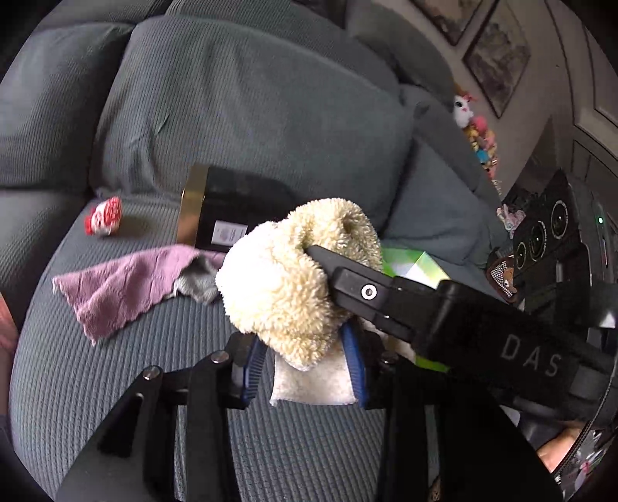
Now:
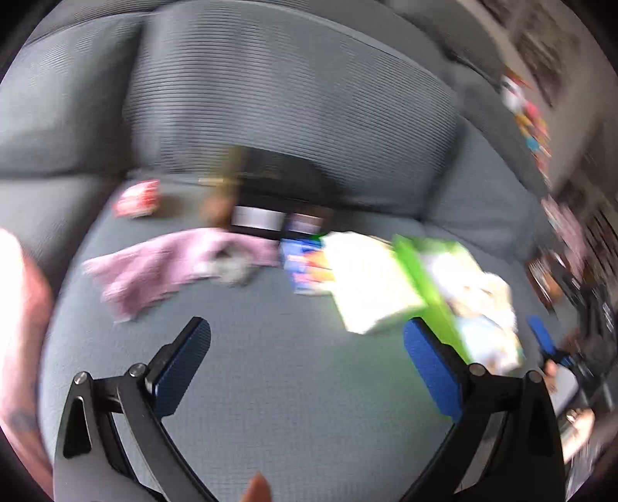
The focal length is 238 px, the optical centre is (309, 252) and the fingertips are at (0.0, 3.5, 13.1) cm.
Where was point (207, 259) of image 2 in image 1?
[180, 276]
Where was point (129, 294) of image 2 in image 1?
[101, 313]
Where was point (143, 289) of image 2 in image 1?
[116, 308]
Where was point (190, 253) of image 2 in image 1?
[162, 269]
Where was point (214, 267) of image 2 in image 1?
[186, 285]
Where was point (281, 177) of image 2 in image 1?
[249, 192]
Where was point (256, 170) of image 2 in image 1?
[223, 185]
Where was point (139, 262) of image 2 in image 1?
[112, 279]
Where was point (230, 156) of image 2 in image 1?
[198, 173]
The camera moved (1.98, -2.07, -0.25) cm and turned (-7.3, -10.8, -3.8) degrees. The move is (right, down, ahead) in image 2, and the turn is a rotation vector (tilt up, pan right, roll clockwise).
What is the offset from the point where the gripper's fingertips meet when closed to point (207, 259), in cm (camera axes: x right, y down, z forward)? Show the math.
In image 1: (180, 276)
Lens distortion: too large to triangulate
Depth: about 25.9 cm
Right of the camera: about -11.8 cm
Down from the camera: about 0.8 cm
Offset = (right, down, depth) - fingertips = (-11.8, 0.8, 25.9) - (0.0, 3.5, 13.1) = (-11.8, -2.7, 12.8) cm
Between the fingers? no
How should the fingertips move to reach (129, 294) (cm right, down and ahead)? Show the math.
In image 1: (101, 313)
Lens distortion: too large to triangulate
Depth: about 19.3 cm
Right of the camera: about -18.8 cm
Down from the camera: about 4.3 cm
Offset = (right, down, depth) - fingertips = (-18.8, 4.3, 19.3) - (0.0, 3.5, 13.1) = (-18.8, 0.8, 6.2) cm
Between the fingers? no
